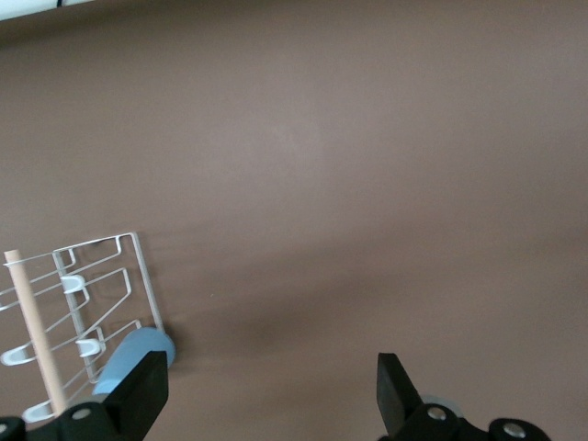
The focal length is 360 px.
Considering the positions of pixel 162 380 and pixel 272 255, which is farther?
pixel 272 255

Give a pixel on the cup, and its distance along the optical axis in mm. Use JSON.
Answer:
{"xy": [129, 356], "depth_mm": 479}

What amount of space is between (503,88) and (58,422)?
0.635m

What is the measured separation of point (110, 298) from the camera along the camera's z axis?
1.865 feet

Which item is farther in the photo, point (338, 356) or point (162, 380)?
point (338, 356)

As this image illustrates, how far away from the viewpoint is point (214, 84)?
20.90 inches

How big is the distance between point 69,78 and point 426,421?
2.075 ft

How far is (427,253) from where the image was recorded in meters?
0.564

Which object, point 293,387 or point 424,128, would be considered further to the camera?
point 293,387

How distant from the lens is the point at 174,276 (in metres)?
0.565

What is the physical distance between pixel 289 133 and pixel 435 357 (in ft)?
1.420

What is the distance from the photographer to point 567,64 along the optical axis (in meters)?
0.531

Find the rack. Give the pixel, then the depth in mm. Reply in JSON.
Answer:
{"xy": [102, 275], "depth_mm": 564}

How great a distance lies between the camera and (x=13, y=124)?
1.756 ft

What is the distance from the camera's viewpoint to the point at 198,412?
0.593 metres

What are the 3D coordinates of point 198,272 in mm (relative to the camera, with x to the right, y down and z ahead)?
(-155, 76, 565)

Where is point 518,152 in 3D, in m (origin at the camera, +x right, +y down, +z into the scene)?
(0.343, -0.112, 0.546)

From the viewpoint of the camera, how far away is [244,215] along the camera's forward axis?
55.5 cm

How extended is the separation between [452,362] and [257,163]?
454 millimetres
